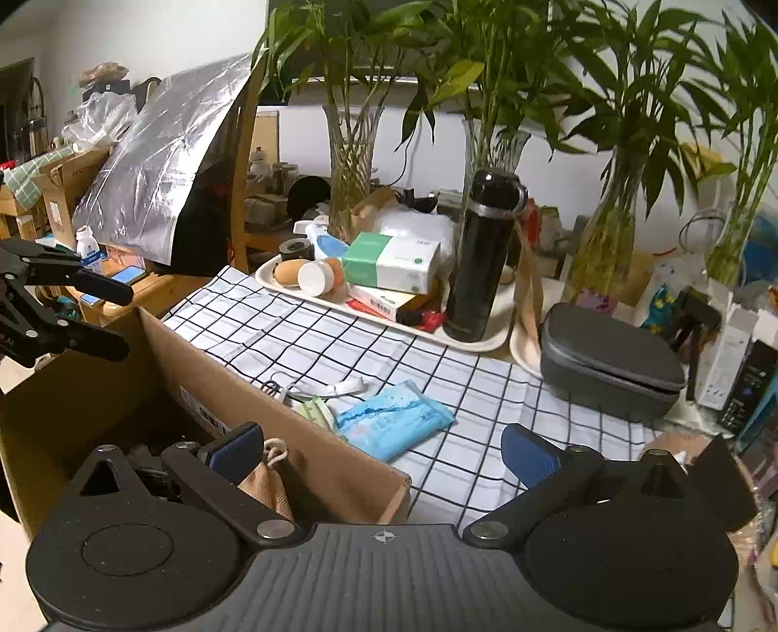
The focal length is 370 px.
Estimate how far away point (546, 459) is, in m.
0.097
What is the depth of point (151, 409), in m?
0.282
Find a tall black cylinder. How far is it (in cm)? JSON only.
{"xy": [498, 196], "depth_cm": 38.8}
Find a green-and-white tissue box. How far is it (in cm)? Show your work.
Position in the image: (401, 264)
Opposite edges: (343, 255), (436, 269)
Size in pixels = sqrt((436 - 343)^2 + (269 - 255)^2) = 94 px
Physical size: about 13.8 cm
Distance = focal length * physical size / size in pixels = 370 * 13.8 / 94 = 54.3 cm
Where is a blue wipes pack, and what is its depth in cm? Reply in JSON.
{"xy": [398, 417], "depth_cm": 38.5}
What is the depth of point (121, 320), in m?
0.243
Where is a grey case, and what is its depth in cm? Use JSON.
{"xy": [614, 367], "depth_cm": 36.6}
